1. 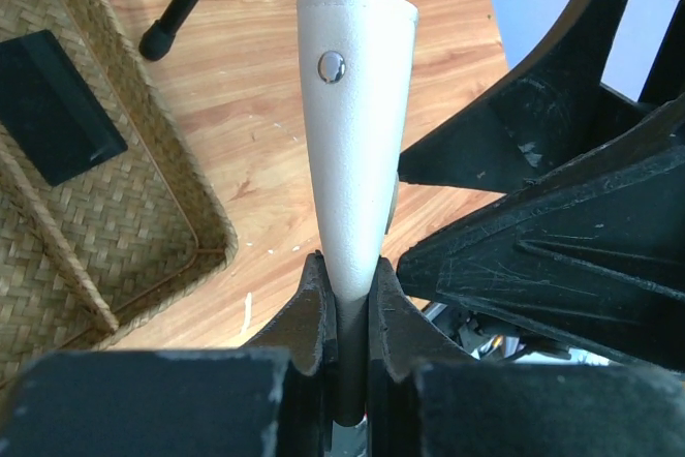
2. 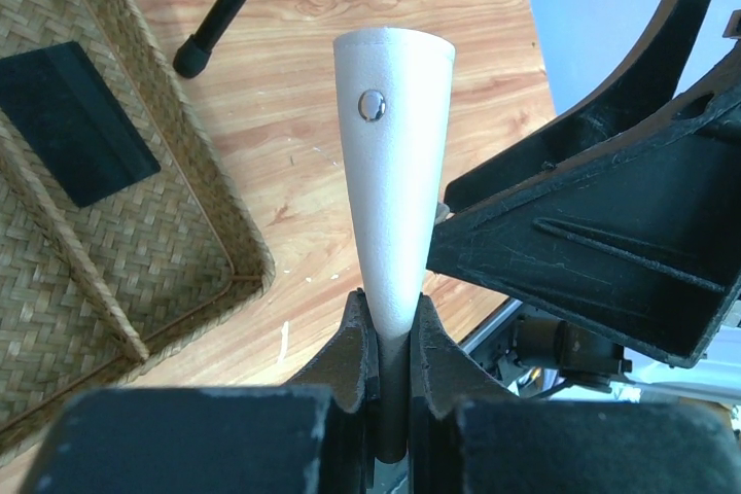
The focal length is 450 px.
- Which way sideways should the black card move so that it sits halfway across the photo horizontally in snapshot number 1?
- right
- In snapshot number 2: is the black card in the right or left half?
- left
